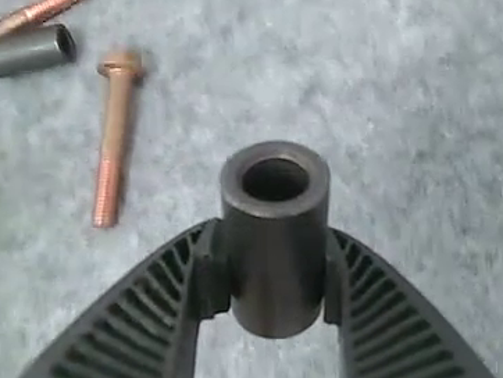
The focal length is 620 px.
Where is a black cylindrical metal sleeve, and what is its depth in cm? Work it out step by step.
Location: (35, 49)
Edge pixels: (23, 29), (34, 71)
Apparent size = √((34 − 23)² + (71 − 29)²) = 43 px
Physical size ≈ 1.9 cm
Distance = focal length × physical size / apparent size = 620 × 1.9 / 43 = 27.4 cm
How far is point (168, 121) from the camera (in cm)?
26.5
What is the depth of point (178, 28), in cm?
28.2
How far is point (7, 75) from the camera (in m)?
0.28
